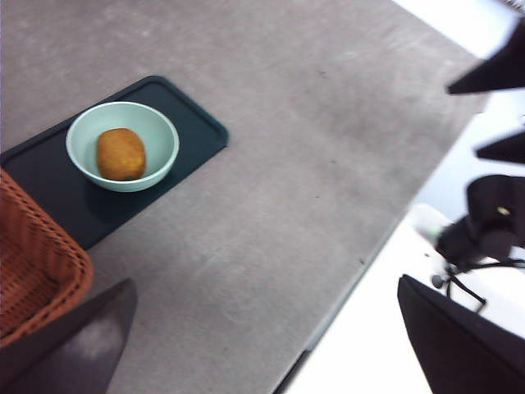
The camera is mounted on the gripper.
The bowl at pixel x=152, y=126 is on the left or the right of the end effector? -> My answer: left.
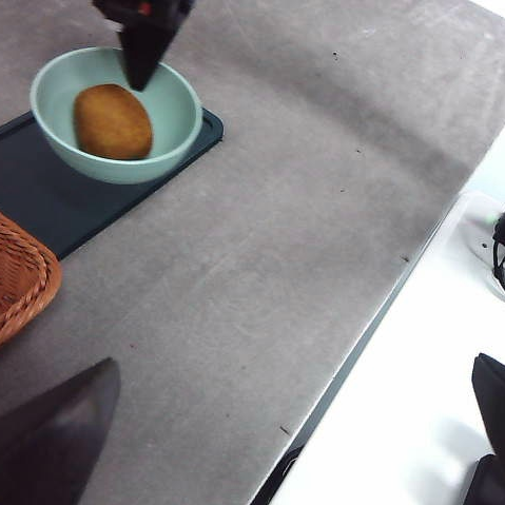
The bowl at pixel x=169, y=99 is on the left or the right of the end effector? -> My answer: left.
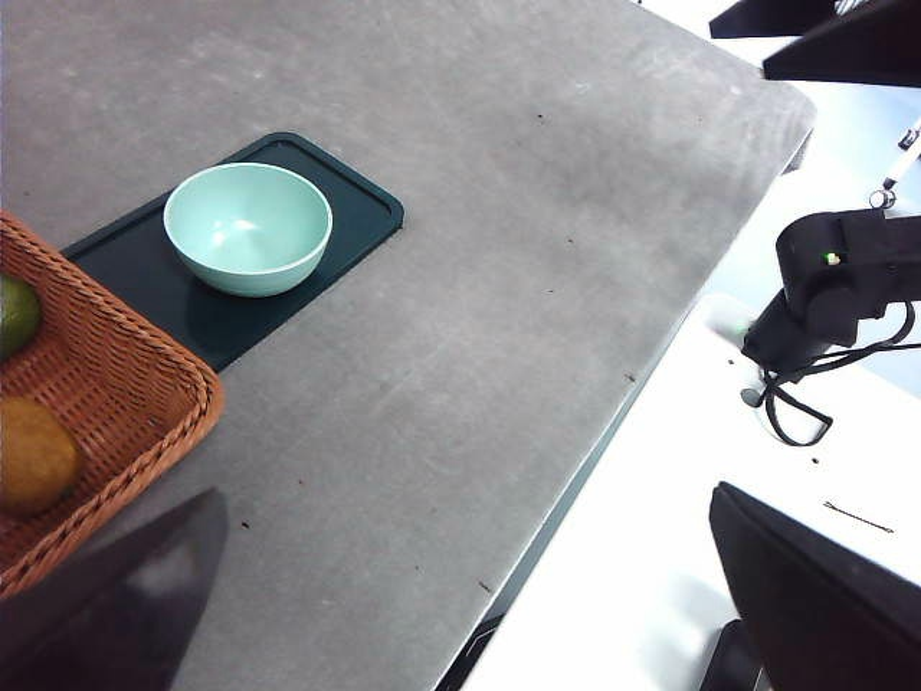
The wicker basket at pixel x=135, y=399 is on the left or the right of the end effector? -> My answer: left.
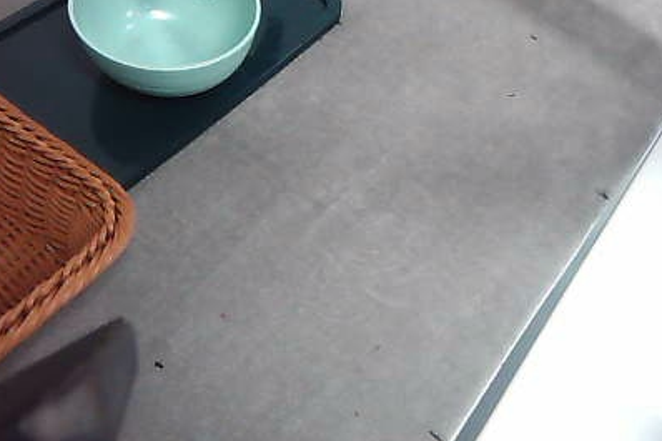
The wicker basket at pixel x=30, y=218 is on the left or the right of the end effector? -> My answer: left.
